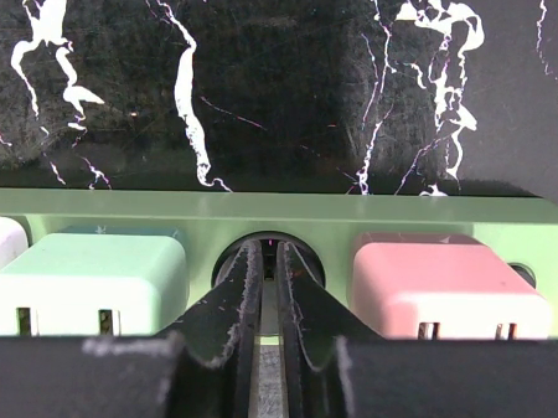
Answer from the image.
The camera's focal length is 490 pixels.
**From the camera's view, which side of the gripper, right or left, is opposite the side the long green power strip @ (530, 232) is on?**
left

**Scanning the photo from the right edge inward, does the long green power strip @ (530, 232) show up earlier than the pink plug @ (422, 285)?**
yes

